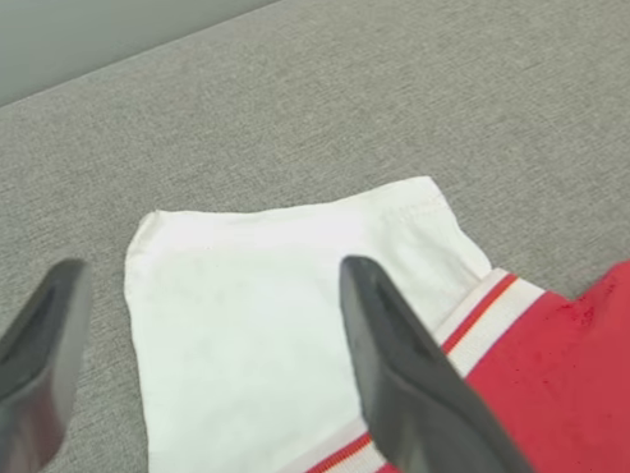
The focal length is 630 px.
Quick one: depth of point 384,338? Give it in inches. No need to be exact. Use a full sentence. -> From where the picture was taken, point 384,338 is about 4 in away.
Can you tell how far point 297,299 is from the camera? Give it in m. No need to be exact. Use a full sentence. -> The estimated depth of point 297,299 from the camera is 0.22 m.
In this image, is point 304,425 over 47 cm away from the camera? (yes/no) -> no
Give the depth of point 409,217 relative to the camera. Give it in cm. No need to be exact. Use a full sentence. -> In camera coordinates, point 409,217 has a depth of 24 cm.
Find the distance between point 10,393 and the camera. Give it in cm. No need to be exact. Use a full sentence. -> Point 10,393 sits 7 cm from the camera.
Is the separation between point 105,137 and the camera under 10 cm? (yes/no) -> no
